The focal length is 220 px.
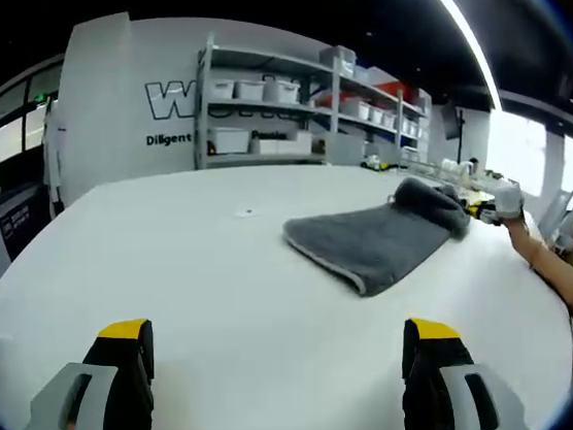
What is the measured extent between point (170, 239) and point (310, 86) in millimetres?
3158

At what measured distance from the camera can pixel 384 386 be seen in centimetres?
9.9

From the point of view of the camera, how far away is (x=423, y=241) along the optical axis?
11.68 inches

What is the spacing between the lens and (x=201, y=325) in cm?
14.6

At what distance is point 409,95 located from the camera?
401.3 centimetres

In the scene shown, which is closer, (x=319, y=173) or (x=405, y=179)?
(x=405, y=179)

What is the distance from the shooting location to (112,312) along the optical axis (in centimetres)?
13.3

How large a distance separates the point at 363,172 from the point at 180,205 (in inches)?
36.51

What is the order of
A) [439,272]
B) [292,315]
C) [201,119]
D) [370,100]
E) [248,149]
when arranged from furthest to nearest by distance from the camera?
[370,100] → [248,149] → [201,119] → [439,272] → [292,315]

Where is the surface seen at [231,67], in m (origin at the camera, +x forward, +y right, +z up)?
(2.152, -0.637, 1.794)

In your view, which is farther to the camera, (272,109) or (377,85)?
(377,85)

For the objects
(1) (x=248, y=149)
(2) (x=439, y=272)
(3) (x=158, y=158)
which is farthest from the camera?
(1) (x=248, y=149)

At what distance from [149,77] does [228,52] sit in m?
0.938

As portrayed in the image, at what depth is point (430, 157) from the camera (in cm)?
467.0

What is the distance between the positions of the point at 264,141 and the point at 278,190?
185.8cm

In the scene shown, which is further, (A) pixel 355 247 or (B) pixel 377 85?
(B) pixel 377 85

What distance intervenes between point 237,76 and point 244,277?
274.8 centimetres

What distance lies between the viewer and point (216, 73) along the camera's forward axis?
209.9cm

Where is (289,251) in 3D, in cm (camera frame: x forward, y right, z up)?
(26.9, 0.3, -4.5)

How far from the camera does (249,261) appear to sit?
242 millimetres

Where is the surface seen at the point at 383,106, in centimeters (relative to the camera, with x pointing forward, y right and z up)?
(354.4, 187.8, 209.3)

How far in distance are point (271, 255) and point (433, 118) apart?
20.516 feet

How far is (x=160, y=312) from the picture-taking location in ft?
0.489
